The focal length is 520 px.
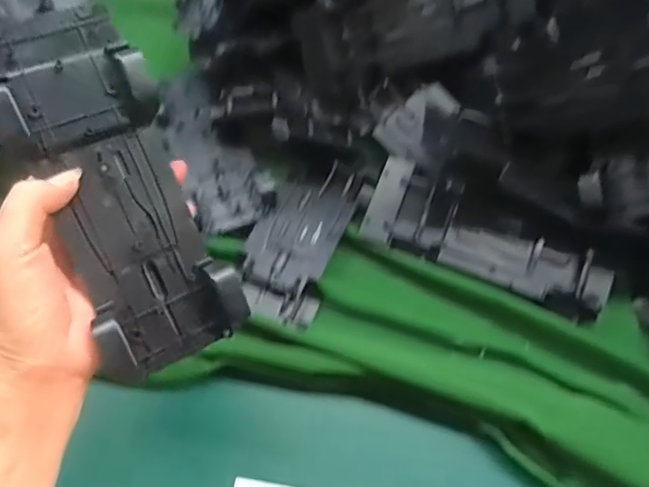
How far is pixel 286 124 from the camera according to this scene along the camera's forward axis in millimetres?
455

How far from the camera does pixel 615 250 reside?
0.409 m

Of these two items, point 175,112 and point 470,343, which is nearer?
point 470,343

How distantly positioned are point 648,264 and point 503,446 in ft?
0.579

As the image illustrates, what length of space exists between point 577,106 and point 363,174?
0.179 m

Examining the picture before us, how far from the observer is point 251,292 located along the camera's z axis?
0.400m

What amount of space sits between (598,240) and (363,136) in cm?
21.6

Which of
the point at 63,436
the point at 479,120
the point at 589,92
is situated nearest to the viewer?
the point at 63,436

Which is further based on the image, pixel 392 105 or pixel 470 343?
pixel 392 105

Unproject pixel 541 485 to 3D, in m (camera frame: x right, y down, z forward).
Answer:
(0.145, 0.162, 0.356)

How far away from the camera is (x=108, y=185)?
281 millimetres

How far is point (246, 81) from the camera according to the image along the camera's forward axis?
18.53 inches

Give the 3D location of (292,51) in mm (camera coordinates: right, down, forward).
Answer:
(-29, -172, 469)

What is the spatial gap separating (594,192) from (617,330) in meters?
0.111

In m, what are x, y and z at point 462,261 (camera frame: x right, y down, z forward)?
(0.110, 0.014, 0.422)

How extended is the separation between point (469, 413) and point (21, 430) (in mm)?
269

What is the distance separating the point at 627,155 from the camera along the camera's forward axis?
0.410 m

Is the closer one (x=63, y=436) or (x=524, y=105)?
(x=63, y=436)

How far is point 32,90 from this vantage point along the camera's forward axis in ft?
0.847

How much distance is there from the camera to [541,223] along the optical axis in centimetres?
42.0

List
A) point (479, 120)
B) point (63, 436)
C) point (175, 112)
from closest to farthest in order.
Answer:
point (63, 436), point (479, 120), point (175, 112)

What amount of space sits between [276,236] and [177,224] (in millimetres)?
139

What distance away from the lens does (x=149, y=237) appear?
0.952ft
